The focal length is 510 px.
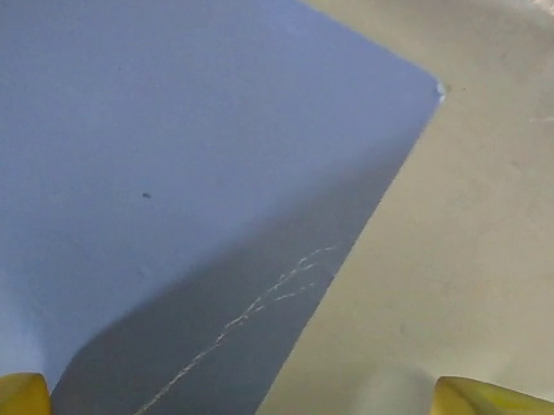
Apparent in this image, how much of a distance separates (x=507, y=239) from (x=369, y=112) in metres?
0.035

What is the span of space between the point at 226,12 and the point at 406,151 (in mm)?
39

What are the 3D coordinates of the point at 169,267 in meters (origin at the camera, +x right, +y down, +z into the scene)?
(-0.020, 0.011, 0.091)

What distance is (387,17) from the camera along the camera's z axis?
0.287 ft

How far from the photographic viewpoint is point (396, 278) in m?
0.095

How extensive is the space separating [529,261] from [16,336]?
96 millimetres

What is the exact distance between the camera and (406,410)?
10.0 cm

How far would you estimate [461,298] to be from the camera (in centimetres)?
9.7

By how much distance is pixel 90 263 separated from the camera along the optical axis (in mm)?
90

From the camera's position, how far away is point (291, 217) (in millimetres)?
92

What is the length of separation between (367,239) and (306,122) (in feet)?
0.078

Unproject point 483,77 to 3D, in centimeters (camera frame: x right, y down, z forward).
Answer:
(3.5, -2.2, 9.0)

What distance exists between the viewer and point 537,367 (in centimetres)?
10.1

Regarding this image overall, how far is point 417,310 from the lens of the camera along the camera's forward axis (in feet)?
0.317
